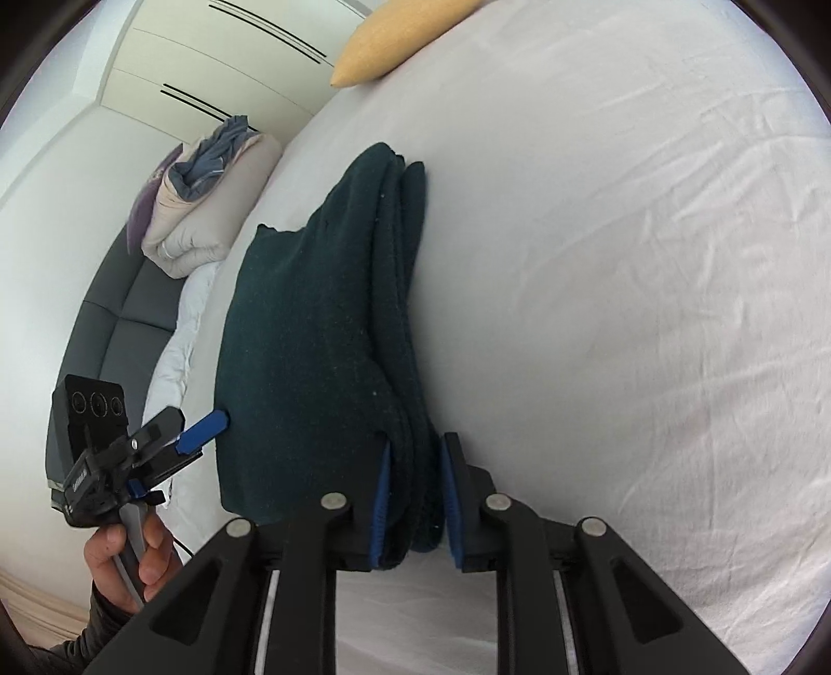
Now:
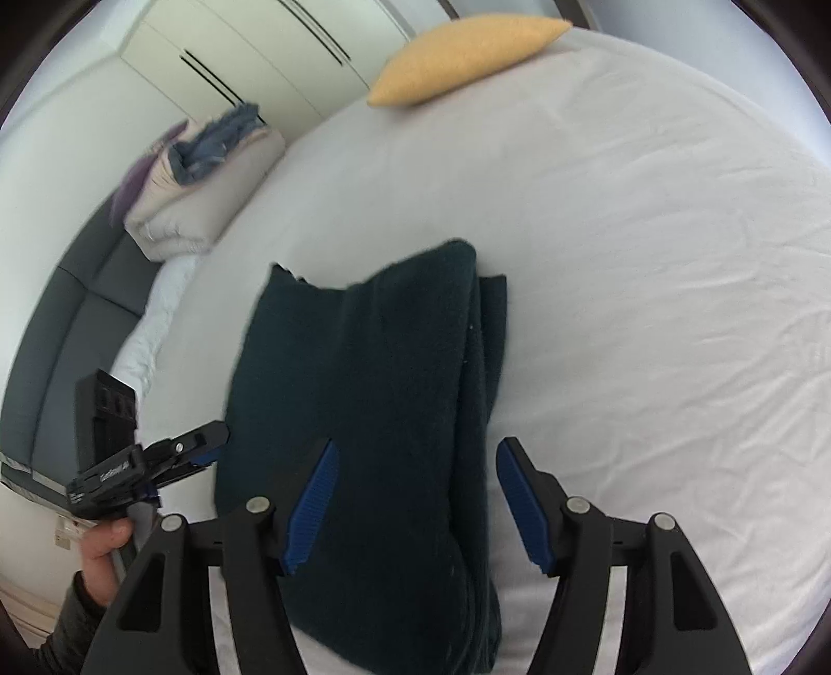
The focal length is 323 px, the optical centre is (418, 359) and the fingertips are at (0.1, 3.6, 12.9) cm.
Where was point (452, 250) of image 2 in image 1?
[372, 148]
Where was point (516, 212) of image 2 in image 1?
[445, 124]
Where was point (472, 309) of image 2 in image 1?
[386, 182]
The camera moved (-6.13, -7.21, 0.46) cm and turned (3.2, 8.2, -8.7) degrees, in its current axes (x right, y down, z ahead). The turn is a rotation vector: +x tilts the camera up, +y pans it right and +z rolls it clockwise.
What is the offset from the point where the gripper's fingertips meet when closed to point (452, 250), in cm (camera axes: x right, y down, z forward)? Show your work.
In image 1: (372, 148)
Lens distortion: large, but it mostly cancels out here
With the camera's turn undone = (372, 148) rotated by (-3.2, -8.2, 8.7) degrees = (357, 160)
Parallax in x = 357 - 452 = -95 px
Pixels from centre = 357 - 418 = -61 px
Depth = (focal length * move right - pixels from centre * move ahead) / parallax = (323 * (-6.13) - (-61) * 0.46) / (-95) = (-1979.99 - (-28.06)) / (-95) = -1951.93 / (-95) = 20.5 cm
Right of the camera ≈ 2.3 cm
Down from the camera ≈ -7.3 cm
Offset = (right, down, depth) - fingertips = (2.3, -7.3, 20.5) - (0.1, 3.6, 12.9) = (2.2, -10.9, 7.6) cm
Would the fingertips close on that exact spot? no
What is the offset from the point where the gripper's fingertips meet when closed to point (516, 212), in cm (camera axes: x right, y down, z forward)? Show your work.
In image 1: (445, 124)
Lens distortion: large, but it mostly cancels out here
With the camera's turn undone = (445, 124) rotated by (-3.2, -8.2, 8.7) degrees = (431, 155)
Parallax in x = 431 - 516 = -85 px
Pixels from centre = 431 - 418 = 13 px
Depth = (focal length * move right - pixels from centre * move ahead) / parallax = (323 * (-6.13) - 13 * 0.46) / (-85) = (-1979.99 - 5.98) / (-85) = -1985.97 / (-85) = 23.4 cm
Right of the camera ≈ 8.0 cm
Down from the camera ≈ -11.9 cm
Offset = (right, down, depth) - fingertips = (8.0, -11.9, 23.4) - (0.1, 3.6, 12.9) = (7.9, -15.5, 10.5) cm
Would the fingertips close on that exact spot? no
